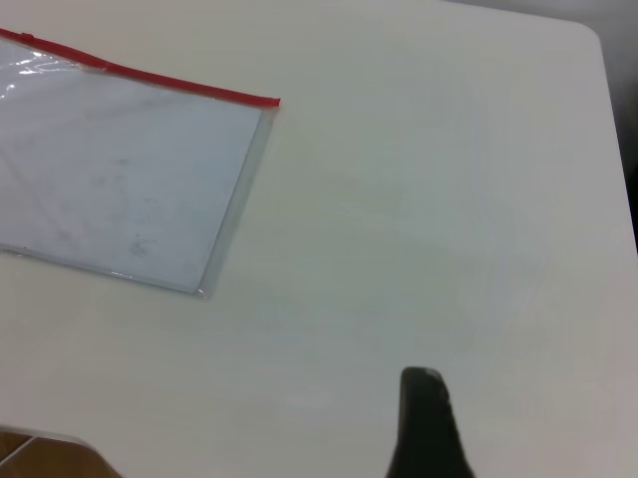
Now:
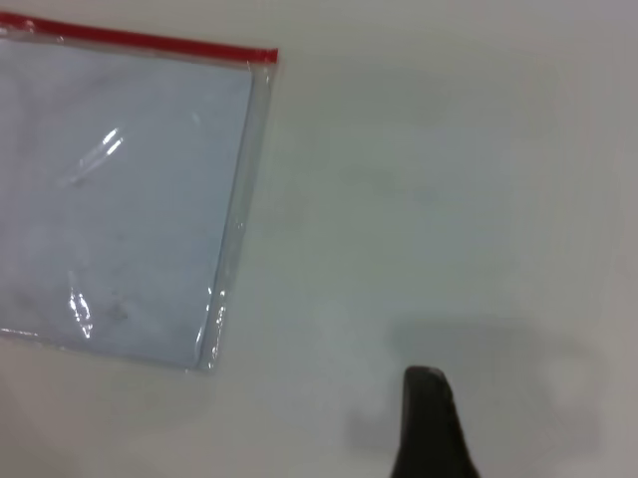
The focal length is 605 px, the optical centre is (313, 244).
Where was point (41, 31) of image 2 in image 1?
[110, 71]
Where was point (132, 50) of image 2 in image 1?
[174, 89]
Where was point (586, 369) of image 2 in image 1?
[497, 317]
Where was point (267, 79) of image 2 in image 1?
[270, 118]
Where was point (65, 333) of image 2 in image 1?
[96, 259]
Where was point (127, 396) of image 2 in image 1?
[136, 309]
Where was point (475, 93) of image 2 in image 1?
[415, 140]
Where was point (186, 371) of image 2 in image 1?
[188, 295]
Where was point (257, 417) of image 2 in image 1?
[242, 332]
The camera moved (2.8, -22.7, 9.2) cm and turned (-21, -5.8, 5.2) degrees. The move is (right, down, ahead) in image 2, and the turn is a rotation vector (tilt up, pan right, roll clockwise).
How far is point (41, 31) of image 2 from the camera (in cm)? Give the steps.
Match in image 1: (110, 71)
Lens distortion: small
With the camera's turn undone = (110, 71) rotated by (21, 5.8, -5.2) degrees = (117, -178)
Disparity in y = -178 - 31 = -209 px
Pixels from centre = -178 - 244 = -422 px
Depth = (focal length * move down - pixels from centre * move ahead) / disparity = (605 * (-22.7) - (-422) * 9.2) / (-209) = (-13733.5 - (-3882.4)) / (-209) = -9851.1 / (-209) = 47.1 cm
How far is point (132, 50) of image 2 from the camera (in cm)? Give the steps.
Match in image 1: (174, 89)
Lens distortion: small
With the camera's turn undone = (174, 89) rotated by (21, 5.8, -5.2) degrees = (192, -164)
Disparity in y = -164 - 50 = -214 px
Pixels from centre = -164 - 244 = -408 px
Depth = (focal length * move down - pixels from centre * move ahead) / disparity = (605 * (-22.7) - (-408) * 9.2) / (-214) = (-13733.5 - (-3753.6)) / (-214) = -9979.9 / (-214) = 46.6 cm
